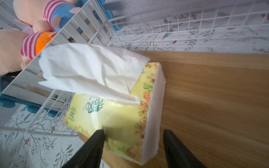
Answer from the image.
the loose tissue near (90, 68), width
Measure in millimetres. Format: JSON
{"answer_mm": 57}
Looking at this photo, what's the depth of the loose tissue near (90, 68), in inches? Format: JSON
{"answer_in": 4.2}
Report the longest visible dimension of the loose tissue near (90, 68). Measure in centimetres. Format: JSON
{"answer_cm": 11.2}
